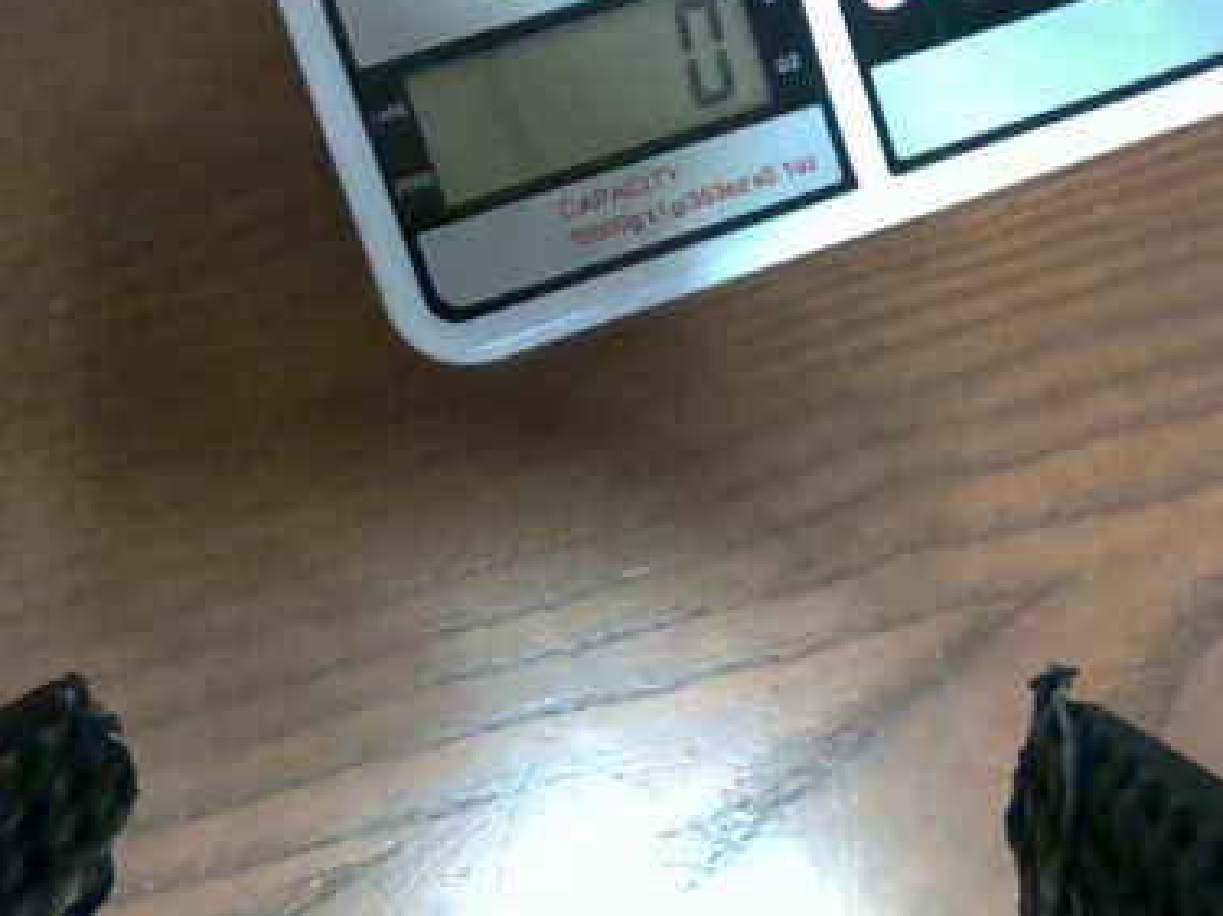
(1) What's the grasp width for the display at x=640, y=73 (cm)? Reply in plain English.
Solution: The width across the display at x=640, y=73 works out to 2.0 cm.
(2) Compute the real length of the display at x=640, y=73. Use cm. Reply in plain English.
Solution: Judging from the image, the display at x=640, y=73 is about 5.1 cm long.
